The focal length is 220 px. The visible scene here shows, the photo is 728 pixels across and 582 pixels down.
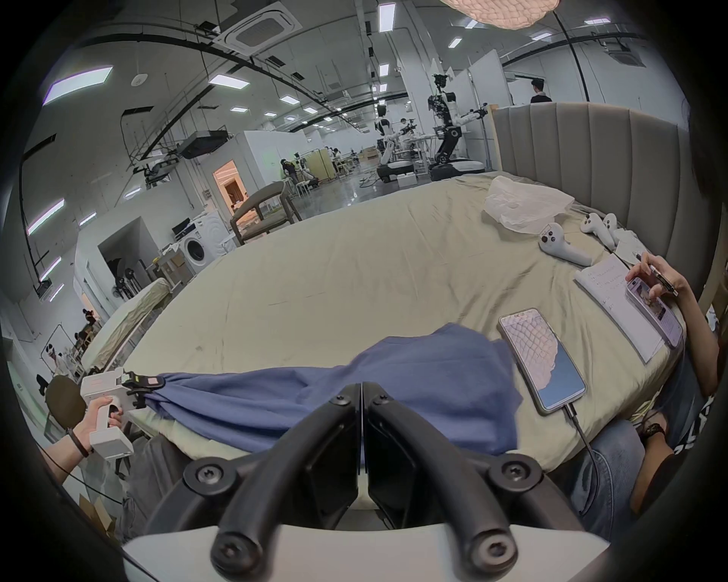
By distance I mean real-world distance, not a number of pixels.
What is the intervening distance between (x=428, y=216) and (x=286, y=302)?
49.8cm

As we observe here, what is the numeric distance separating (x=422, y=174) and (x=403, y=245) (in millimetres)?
3627

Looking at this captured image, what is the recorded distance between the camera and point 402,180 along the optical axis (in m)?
3.193

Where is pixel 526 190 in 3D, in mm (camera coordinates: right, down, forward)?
(459, -286, 455)

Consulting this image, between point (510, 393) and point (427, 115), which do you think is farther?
point (427, 115)

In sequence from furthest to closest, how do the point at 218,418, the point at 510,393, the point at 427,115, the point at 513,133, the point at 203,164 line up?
the point at 203,164, the point at 427,115, the point at 513,133, the point at 218,418, the point at 510,393

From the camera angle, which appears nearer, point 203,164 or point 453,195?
point 453,195

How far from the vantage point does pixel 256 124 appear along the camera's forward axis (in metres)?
5.977

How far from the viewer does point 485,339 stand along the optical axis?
243 millimetres

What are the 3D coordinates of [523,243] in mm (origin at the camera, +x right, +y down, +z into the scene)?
(360, -108, 394)

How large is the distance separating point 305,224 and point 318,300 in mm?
738

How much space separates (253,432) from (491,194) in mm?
756

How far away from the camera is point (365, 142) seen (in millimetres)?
6433

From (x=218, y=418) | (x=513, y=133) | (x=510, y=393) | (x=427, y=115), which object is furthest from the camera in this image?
(x=427, y=115)

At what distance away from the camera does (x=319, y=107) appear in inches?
228.89

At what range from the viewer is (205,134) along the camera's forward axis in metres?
4.244

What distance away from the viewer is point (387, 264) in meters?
0.490

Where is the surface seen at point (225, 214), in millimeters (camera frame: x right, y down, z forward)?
(-5330, -2960, 6852)

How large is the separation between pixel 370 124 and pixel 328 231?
7807mm

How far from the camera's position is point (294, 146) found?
6634mm

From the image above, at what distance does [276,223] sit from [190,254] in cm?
209.2

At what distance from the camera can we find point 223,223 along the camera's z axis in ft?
9.314
